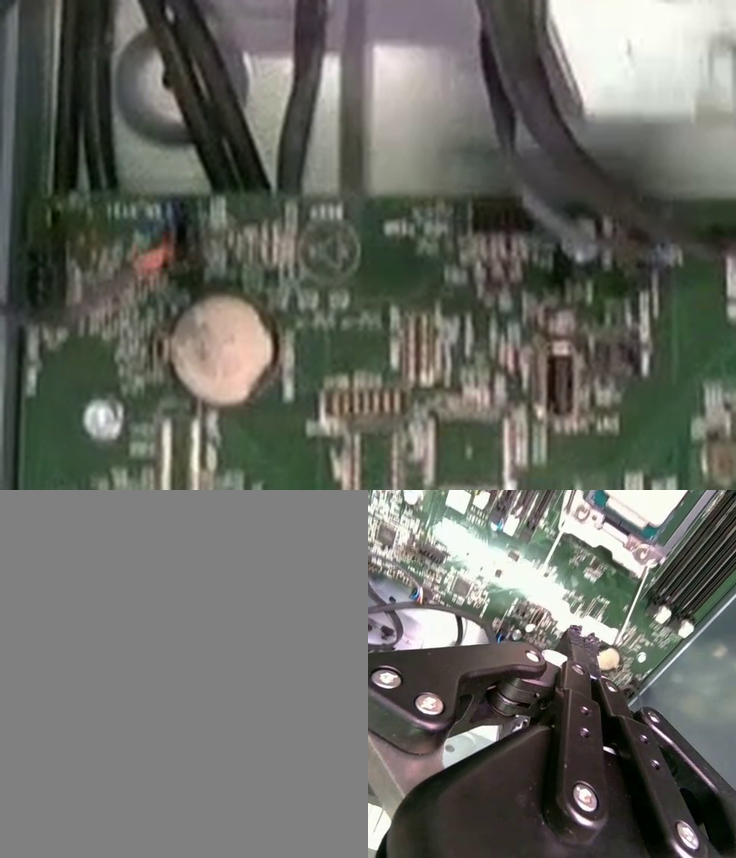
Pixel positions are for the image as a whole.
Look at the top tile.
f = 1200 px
Edge to edge, how wide is the coin battery at (x=217, y=341)? Round it.

2 centimeters

